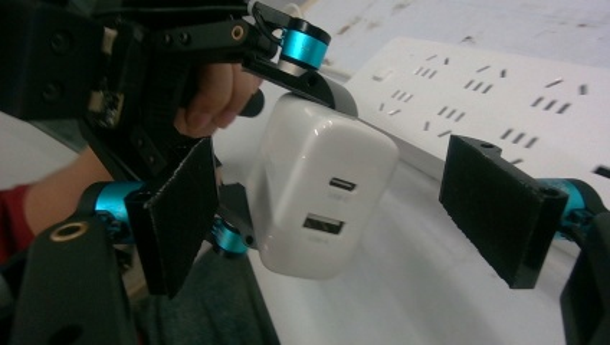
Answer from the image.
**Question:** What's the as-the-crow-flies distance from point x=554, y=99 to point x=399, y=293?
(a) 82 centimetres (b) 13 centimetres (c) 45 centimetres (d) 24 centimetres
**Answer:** (b) 13 centimetres

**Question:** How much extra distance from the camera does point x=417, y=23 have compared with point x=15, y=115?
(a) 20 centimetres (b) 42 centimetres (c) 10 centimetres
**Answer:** (a) 20 centimetres

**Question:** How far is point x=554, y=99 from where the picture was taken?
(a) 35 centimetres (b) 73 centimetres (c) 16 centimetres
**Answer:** (c) 16 centimetres

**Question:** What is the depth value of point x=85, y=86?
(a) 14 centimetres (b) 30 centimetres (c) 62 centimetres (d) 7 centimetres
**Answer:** (a) 14 centimetres

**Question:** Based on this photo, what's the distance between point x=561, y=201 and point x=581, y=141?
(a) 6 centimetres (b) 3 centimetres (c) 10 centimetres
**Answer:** (c) 10 centimetres

